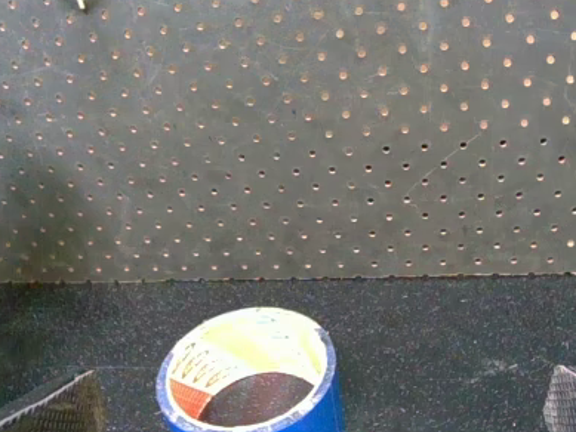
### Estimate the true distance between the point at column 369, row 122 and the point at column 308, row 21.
I get 74 millimetres.

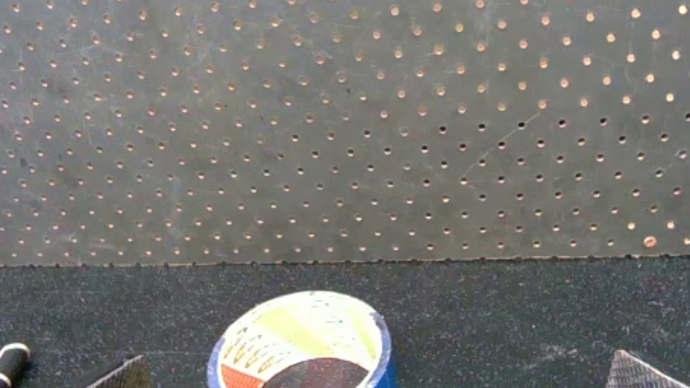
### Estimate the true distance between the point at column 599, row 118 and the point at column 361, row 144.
I get 155 millimetres.

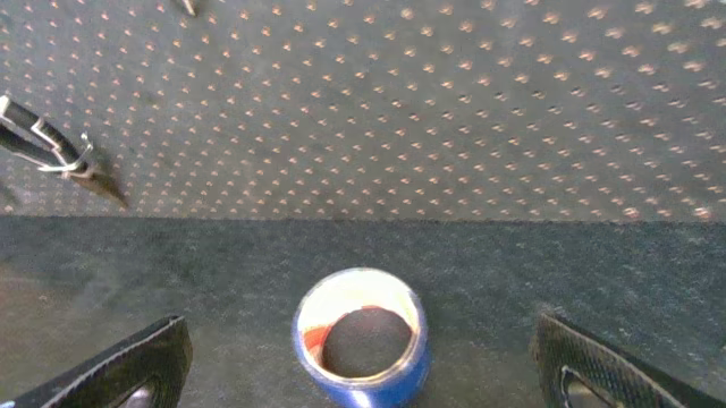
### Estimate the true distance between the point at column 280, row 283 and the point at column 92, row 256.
I get 245 millimetres.

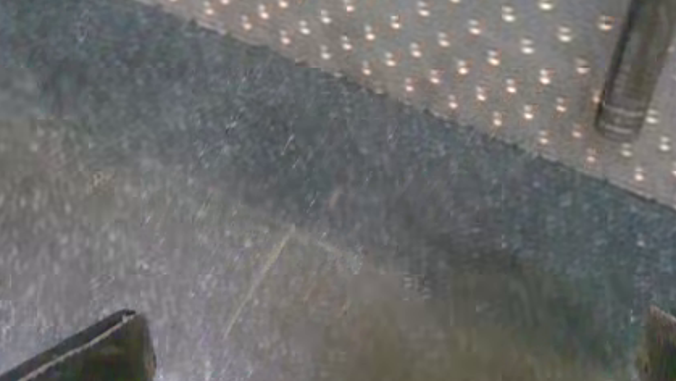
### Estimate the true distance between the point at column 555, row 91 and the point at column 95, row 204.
I get 229 millimetres.

